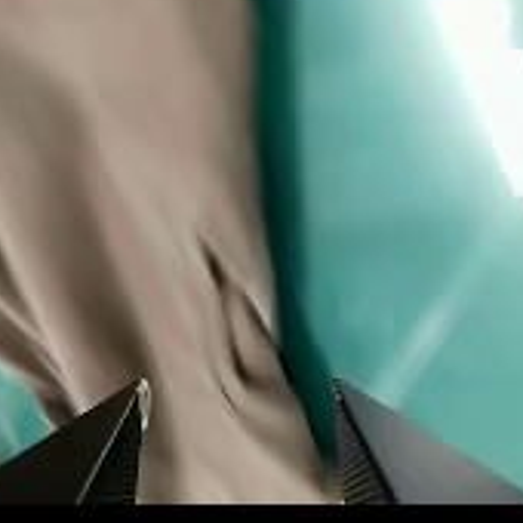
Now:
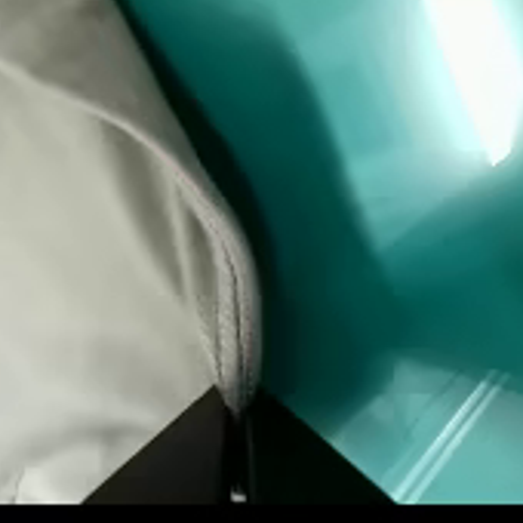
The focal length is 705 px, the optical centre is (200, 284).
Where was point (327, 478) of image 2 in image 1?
on the gripper
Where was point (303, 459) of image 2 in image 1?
on the gripper
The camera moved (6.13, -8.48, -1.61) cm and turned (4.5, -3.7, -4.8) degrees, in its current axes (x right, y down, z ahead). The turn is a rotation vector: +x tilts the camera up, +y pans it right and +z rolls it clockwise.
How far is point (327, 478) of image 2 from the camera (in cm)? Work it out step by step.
Same point in image 1: it moves with the camera, so can't triangulate
Depth by eye ~ 13.4 cm
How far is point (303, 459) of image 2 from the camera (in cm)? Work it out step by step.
Same point in image 1: it moves with the camera, so can't triangulate
Depth by eye ~ 14.2 cm
